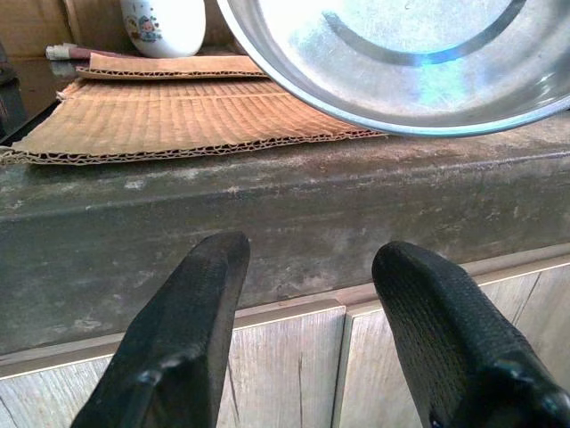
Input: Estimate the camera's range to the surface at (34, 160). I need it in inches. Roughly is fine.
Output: 6 in.
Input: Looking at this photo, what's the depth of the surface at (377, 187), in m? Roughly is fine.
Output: 0.19 m, roughly.
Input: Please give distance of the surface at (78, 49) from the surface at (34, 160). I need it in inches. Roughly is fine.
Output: Close to 17 in.
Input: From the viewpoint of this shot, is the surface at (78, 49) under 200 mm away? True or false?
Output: False.
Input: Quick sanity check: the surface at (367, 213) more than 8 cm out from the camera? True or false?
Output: True.
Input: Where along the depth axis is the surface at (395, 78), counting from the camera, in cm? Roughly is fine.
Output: Its depth is about 17 cm.
